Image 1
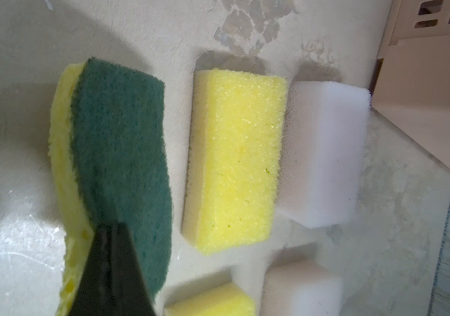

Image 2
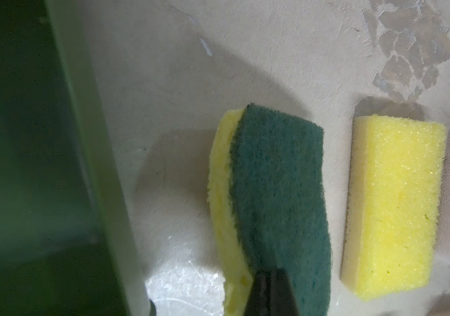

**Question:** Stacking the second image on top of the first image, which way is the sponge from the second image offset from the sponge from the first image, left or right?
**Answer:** right

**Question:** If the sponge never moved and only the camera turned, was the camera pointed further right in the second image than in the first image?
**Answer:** no

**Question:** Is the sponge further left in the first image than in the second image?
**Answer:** yes

